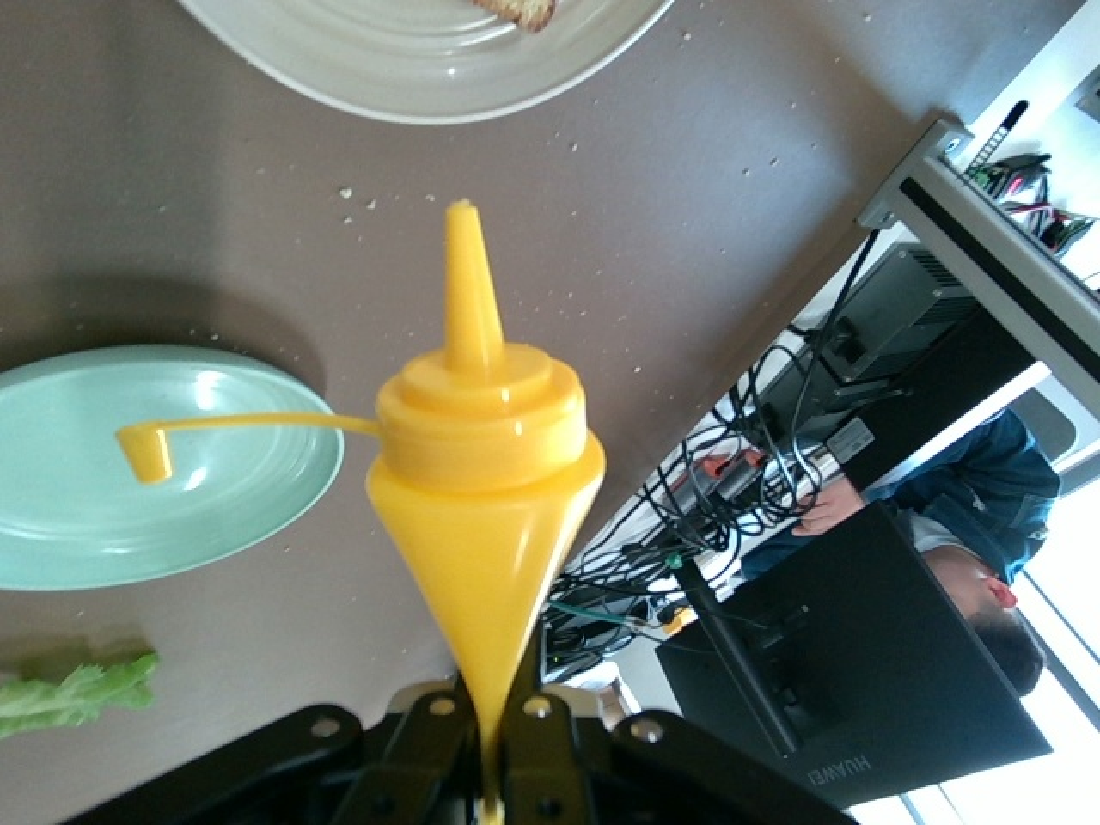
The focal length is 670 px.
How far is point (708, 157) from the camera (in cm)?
36.2
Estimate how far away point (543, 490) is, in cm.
12.8
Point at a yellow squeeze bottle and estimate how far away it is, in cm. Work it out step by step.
Location: (487, 471)
Edge pixels: (367, 477), (571, 539)
Size in pixels = sqrt((571 - 367)^2 + (539 - 477)^2) = 213 px
Physical size: about 4.2 cm
Distance from the camera = focal length * physical size / size in pixels = 670 * 4.2 / 213 = 13.2 cm
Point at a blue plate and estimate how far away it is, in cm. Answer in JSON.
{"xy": [81, 525], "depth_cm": 36.3}
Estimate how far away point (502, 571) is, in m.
0.129
